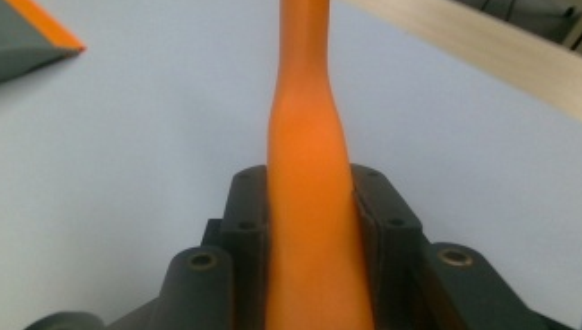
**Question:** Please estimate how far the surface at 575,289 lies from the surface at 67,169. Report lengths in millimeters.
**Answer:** about 237 mm

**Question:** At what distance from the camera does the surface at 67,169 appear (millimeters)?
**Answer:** about 188 mm

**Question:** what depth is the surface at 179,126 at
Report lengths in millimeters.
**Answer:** about 211 mm

